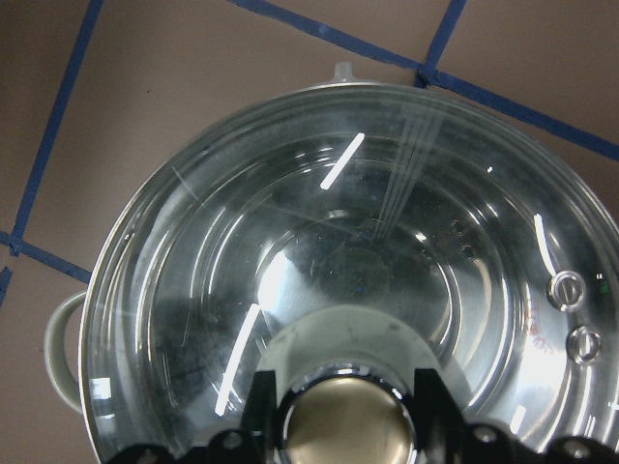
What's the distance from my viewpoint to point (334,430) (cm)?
14.1
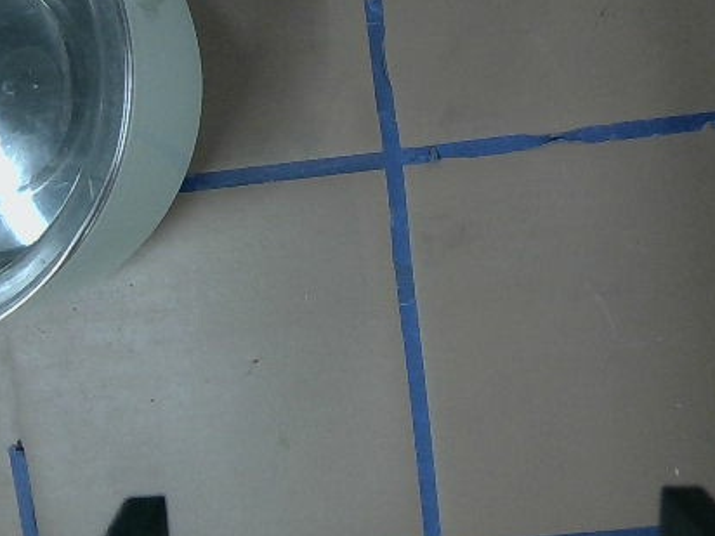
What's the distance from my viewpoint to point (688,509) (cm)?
13.7
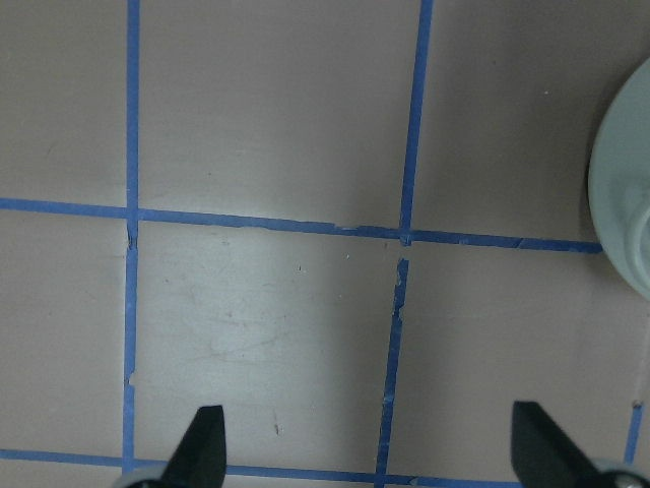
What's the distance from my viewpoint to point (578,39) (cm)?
39.4
